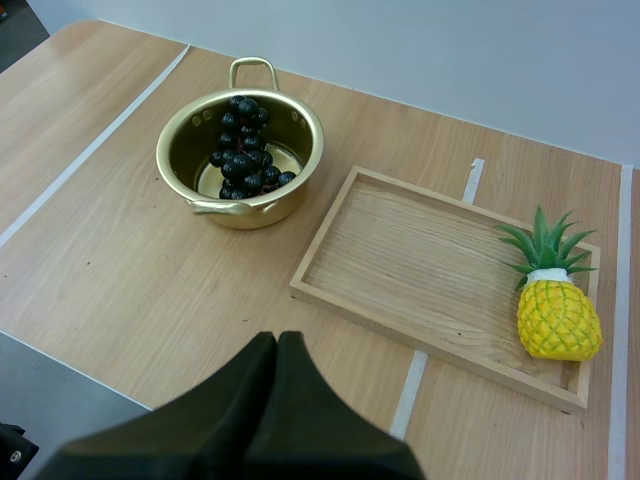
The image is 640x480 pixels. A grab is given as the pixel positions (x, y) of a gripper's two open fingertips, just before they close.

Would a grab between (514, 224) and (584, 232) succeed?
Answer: No

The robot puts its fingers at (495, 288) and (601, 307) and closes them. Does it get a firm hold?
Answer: Yes

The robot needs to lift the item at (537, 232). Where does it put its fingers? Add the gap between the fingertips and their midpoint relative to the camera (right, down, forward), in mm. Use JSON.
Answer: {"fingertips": [[505, 286], [595, 288]], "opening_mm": 79, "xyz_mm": [199, 38, 338]}

